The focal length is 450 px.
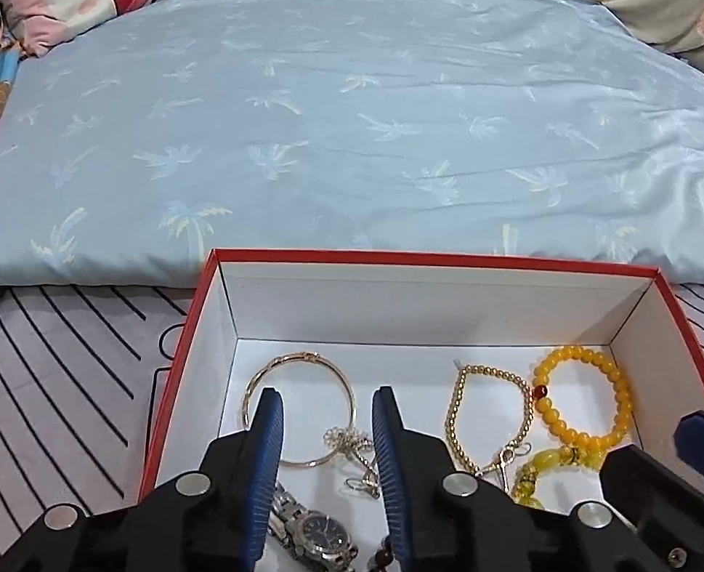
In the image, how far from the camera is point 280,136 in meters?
0.312

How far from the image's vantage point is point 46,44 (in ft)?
1.609

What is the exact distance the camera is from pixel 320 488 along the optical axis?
0.599ft

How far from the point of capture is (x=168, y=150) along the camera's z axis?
29.3 centimetres

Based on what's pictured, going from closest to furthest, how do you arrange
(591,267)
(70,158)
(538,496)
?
1. (538,496)
2. (591,267)
3. (70,158)

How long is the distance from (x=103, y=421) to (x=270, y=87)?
310 mm

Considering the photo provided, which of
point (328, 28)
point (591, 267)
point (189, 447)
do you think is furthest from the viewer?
point (328, 28)

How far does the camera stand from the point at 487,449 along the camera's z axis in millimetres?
198

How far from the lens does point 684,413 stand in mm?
166

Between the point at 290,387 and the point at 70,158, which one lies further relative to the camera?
the point at 70,158

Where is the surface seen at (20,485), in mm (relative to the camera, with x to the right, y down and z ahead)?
(-162, 100, 160)

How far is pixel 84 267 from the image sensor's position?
0.744 ft

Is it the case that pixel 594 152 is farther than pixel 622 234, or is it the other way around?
pixel 594 152

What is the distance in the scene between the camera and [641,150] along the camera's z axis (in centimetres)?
36.1

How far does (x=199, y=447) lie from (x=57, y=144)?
292mm

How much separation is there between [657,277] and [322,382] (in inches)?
7.33

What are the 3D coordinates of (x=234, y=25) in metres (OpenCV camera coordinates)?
(-0.155, -0.353, 0.518)

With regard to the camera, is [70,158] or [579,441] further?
[70,158]

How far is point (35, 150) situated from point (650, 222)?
492 mm

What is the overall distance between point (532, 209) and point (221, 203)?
19.7 cm

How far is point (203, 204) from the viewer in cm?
25.4

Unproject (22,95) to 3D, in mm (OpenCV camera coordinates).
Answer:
(-381, -224, 381)

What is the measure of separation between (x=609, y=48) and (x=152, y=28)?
0.797m
